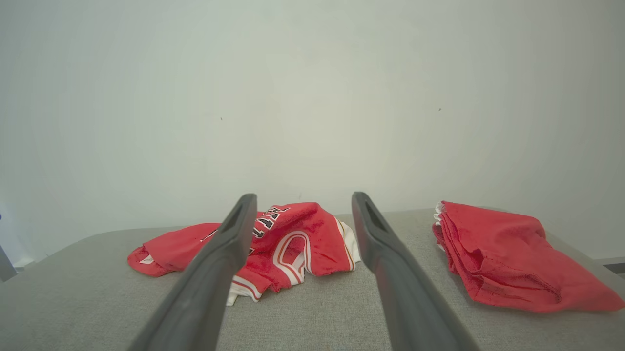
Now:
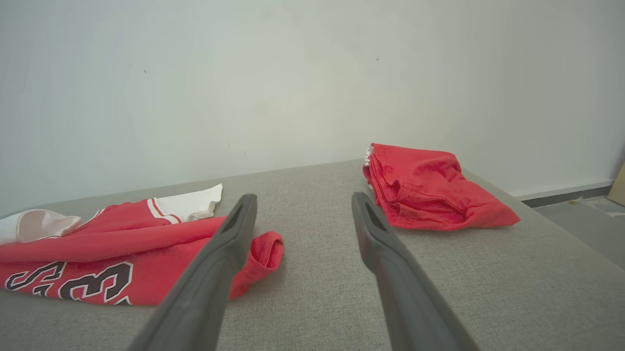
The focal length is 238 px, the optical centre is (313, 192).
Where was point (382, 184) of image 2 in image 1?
[458, 249]
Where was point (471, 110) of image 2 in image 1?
[546, 162]
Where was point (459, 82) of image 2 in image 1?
[531, 133]
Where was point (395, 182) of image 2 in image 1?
[476, 251]
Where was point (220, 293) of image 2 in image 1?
on the gripper
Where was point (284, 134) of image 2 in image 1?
[342, 179]
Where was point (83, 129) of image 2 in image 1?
[166, 166]
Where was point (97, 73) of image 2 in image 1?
[184, 121]
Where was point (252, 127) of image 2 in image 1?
[311, 172]
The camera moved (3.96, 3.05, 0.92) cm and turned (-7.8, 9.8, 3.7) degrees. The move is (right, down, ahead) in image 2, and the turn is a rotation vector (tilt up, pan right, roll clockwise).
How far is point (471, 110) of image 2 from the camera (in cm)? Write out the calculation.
Match in image 1: (546, 162)
Lens distortion: too large to triangulate
Estimated depth ≈ 65.1 cm
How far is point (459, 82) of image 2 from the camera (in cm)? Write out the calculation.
Match in image 1: (531, 133)
Lens distortion: too large to triangulate
Estimated depth ≈ 61.6 cm
